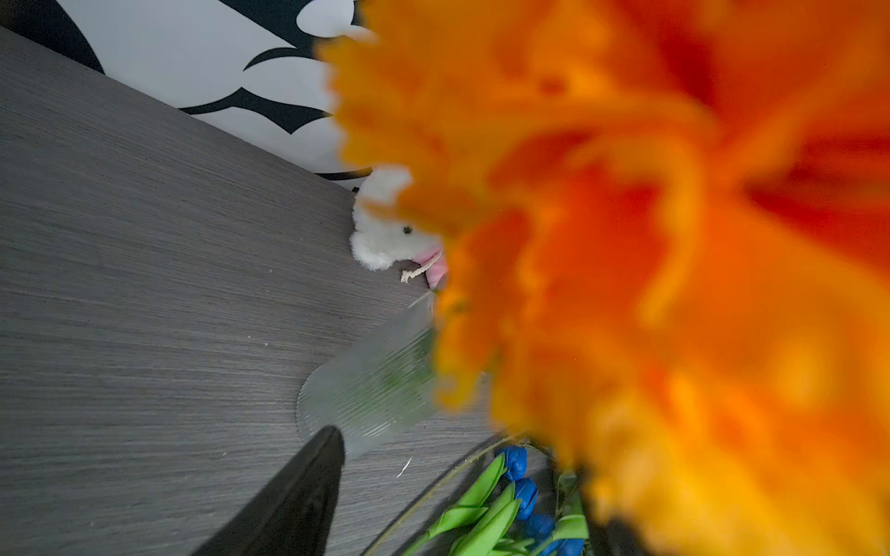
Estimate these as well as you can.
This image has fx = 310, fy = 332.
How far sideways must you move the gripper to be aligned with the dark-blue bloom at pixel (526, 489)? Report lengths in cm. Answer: right by 8.6
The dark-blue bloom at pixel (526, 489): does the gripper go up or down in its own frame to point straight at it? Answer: down
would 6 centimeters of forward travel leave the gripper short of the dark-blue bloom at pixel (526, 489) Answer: Yes
